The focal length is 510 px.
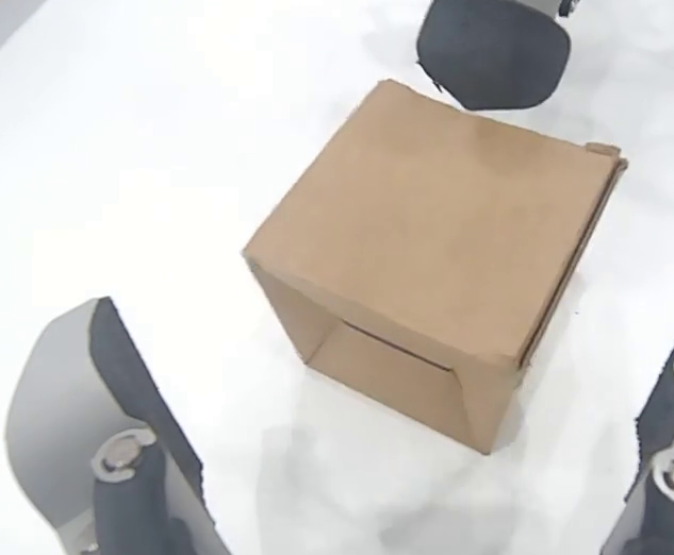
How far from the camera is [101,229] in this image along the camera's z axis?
0.270m

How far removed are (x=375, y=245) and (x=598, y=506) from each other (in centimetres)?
11.9

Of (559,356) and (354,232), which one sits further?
(559,356)

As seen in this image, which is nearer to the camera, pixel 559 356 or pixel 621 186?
pixel 559 356

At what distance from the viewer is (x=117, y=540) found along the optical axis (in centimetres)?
6.8

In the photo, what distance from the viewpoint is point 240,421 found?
201 millimetres

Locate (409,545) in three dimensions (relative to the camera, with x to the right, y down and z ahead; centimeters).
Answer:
(2.4, 9.1, 16.4)

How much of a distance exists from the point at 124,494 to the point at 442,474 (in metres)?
0.128

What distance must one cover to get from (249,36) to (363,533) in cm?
30.4

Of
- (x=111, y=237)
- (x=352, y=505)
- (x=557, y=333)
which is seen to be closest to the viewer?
(x=352, y=505)

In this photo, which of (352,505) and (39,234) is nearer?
(352,505)

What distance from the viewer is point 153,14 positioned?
0.375 metres

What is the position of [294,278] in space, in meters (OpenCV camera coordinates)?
(-0.011, 0.000, 0.141)

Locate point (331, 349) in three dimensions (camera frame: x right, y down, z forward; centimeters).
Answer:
(-0.2, 2.5, 18.1)

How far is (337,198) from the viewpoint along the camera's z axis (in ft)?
0.496

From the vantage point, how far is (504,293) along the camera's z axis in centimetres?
12.5

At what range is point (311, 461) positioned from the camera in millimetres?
186

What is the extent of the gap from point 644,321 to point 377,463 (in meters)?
0.122

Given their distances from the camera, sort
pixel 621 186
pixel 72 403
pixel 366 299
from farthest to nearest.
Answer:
pixel 621 186, pixel 366 299, pixel 72 403

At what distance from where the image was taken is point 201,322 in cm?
22.9

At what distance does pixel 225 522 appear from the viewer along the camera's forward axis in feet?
0.591

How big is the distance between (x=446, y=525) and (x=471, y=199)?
10.9 centimetres
